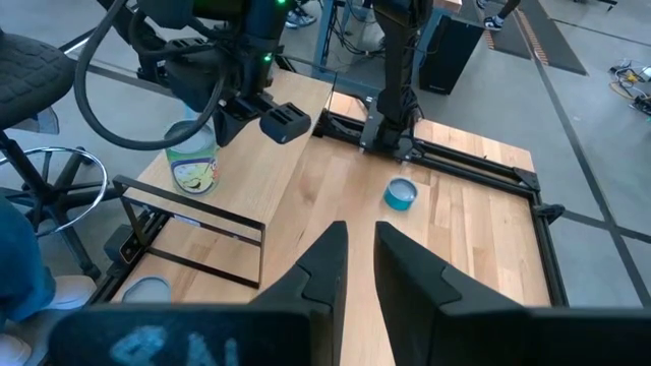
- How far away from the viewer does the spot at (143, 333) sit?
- 34 mm.
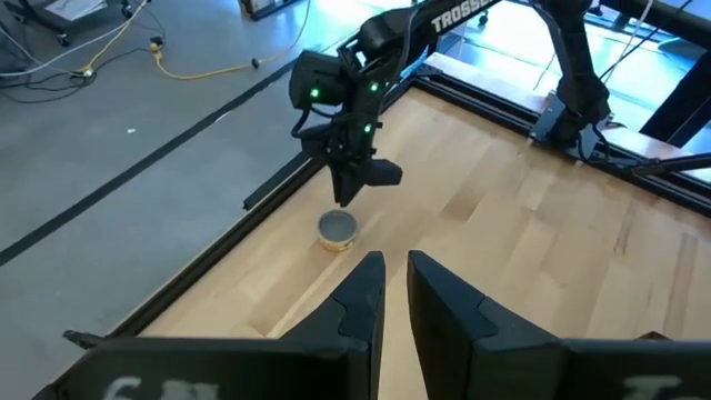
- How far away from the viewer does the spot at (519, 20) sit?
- 2984 mm.
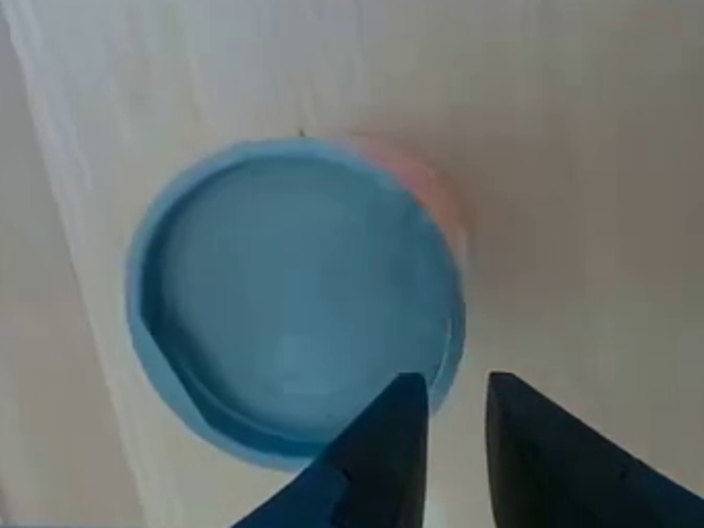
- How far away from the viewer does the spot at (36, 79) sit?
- 187 mm.
